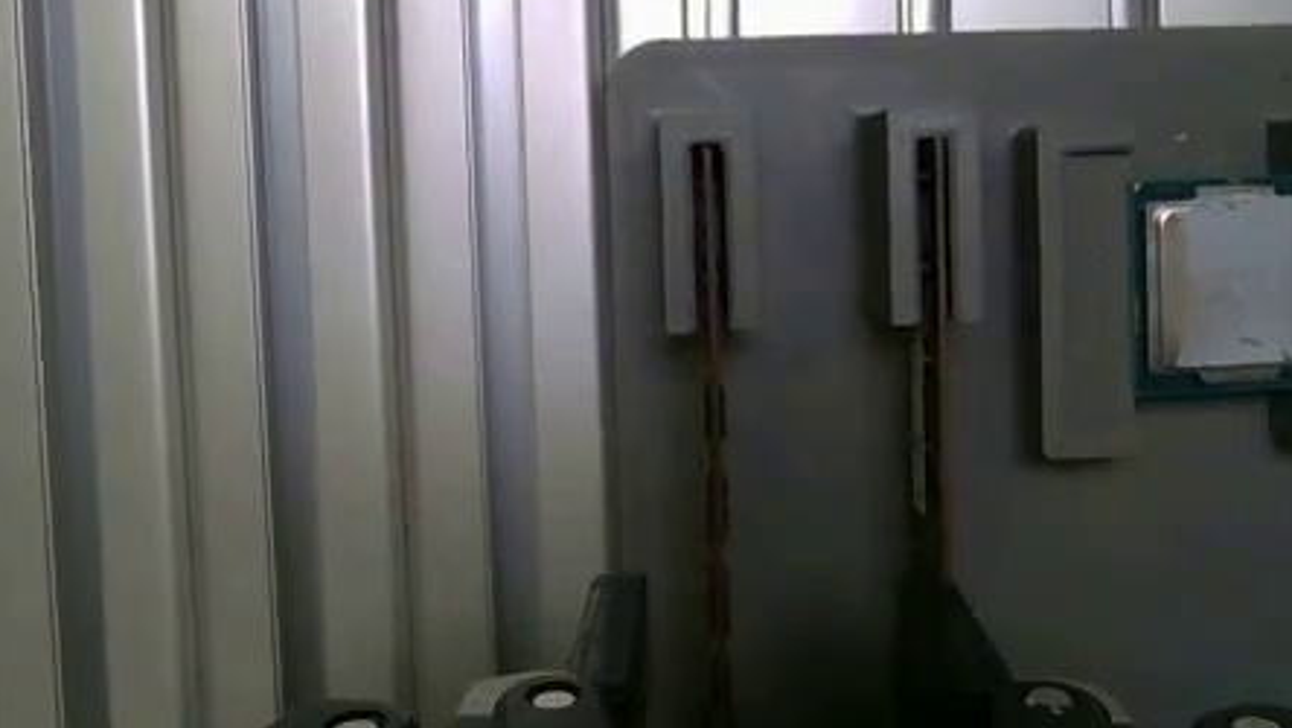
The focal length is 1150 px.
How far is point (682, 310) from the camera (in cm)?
19.6
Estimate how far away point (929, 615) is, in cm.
14.0
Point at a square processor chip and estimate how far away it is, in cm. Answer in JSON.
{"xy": [1238, 315], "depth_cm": 19.6}
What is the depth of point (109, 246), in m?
0.206
